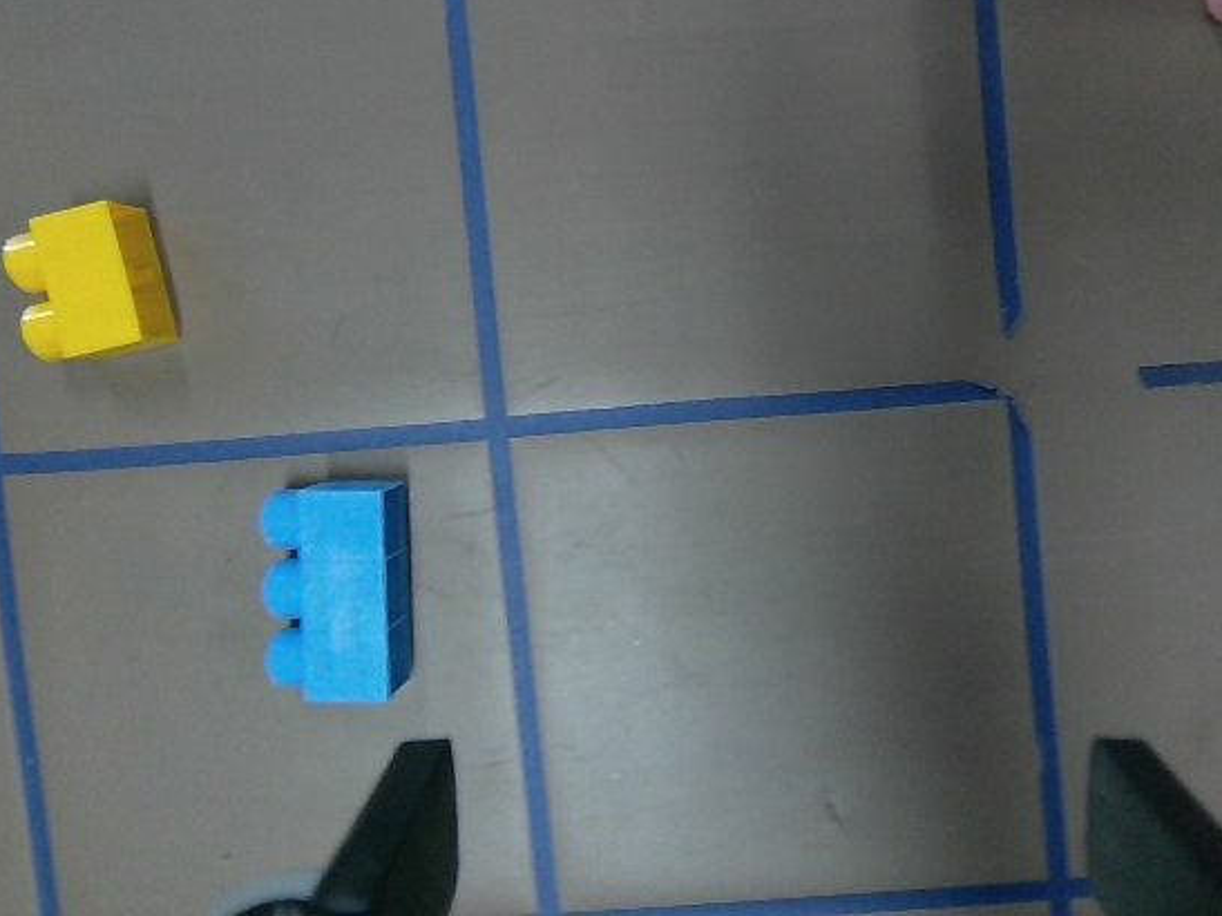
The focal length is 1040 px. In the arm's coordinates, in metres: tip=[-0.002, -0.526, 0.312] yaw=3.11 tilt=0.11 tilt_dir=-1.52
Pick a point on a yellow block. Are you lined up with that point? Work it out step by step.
Yellow block: at (90, 255)
Going straight down, the gripper lands at: (738, 507)
Offset right in the image ≈ -0.280 m
Offset up in the image ≈ 0.118 m
Image right, in the arm's axes = (cos(yaw), sin(yaw)) = (cos(3.11), sin(3.11)) = (-1.000, 0.032)
Image up, in the arm's axes = (-sin(yaw), cos(yaw)) = (-0.032, -1.000)
Move = offset right · image right + offset up · image up = -0.280 · (-1.000, 0.032) + 0.118 · (-0.032, -1.000) = (0.276, -0.127) m
Goal = tip + move = (-0.002, -0.526) + (0.276, -0.127) = (0.274, -0.653) m
Distance to move = √(0.276² + (-0.127)²) = 0.304 m
Lined up (within 0.02 m)? 0.304 ≥ 0.02, so no
